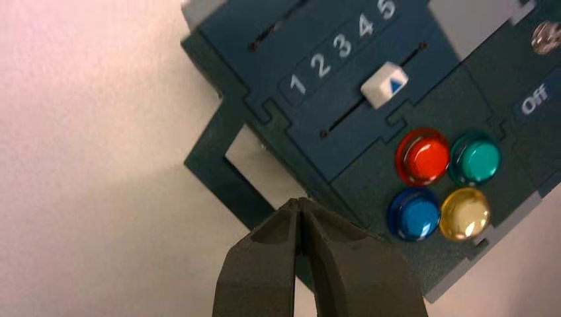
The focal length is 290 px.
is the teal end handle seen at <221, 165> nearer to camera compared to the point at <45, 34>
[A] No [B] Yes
[B]
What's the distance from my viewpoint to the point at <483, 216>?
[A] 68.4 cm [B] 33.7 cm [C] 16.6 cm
[C]
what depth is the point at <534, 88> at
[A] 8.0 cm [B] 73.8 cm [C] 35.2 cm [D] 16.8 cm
[D]
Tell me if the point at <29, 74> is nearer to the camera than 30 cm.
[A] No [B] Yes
[B]
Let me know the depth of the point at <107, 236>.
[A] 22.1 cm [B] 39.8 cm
[A]
